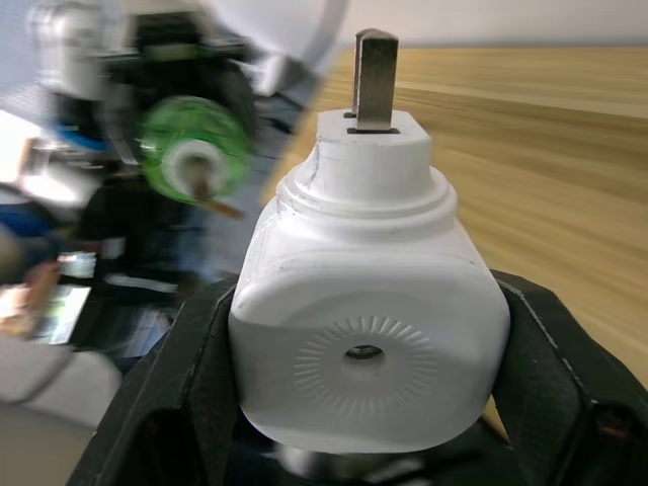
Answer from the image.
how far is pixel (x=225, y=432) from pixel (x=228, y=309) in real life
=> 2.3 centimeters
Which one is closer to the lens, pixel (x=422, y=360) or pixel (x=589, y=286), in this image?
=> pixel (x=422, y=360)
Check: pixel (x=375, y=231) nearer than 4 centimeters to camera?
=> no
